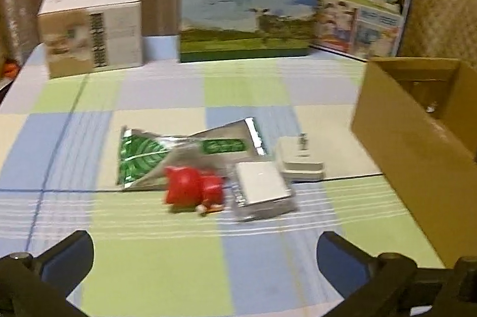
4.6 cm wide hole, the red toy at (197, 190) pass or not no
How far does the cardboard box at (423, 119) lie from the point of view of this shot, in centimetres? I'd estimate 38.1 cm.
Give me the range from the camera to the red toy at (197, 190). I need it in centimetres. Its depth is about 41.7 cm.
